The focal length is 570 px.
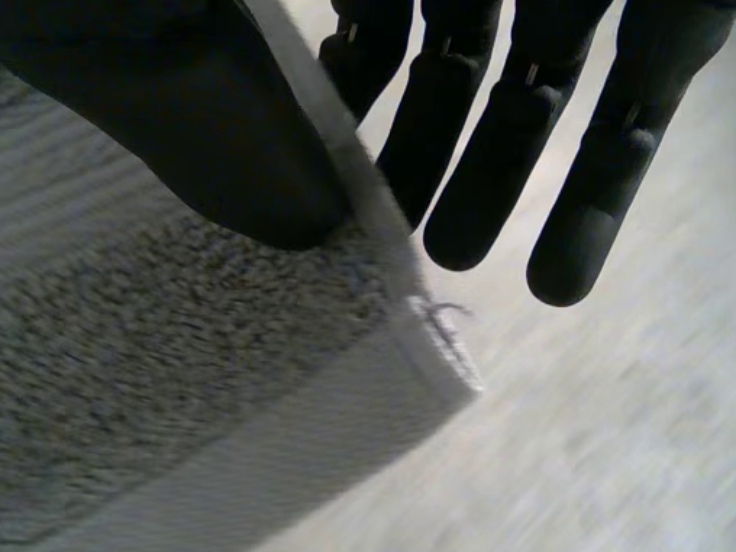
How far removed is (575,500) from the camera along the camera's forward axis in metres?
0.624

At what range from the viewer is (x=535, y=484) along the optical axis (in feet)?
1.999

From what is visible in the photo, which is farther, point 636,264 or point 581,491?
point 636,264

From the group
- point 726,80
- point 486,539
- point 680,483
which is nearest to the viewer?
point 486,539

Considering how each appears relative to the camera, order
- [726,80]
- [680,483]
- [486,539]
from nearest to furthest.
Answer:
1. [486,539]
2. [680,483]
3. [726,80]

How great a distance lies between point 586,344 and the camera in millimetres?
692

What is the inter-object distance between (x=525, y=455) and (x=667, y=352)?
0.277 metres

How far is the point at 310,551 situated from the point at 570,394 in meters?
0.348

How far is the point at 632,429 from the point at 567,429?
0.103 m

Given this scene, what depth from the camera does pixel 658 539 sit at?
655 millimetres

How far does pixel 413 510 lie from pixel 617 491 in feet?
0.889

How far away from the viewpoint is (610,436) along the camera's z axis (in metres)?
0.669

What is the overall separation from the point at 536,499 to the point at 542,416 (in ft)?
0.293

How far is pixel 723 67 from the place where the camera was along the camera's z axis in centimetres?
97.9

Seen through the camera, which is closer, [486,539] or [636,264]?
[486,539]

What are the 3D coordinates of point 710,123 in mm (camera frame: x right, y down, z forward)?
(562, -250, 918)

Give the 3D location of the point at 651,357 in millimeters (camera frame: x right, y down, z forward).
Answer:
(369, 106, 729)

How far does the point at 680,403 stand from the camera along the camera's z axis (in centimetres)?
72.9

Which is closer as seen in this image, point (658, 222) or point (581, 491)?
point (581, 491)

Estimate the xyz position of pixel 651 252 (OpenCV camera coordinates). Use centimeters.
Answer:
(39.5, -3.2, 78.4)

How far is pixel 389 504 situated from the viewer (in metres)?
0.535

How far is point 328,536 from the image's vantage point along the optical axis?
50.2cm

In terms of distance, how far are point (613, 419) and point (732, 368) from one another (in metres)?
0.246
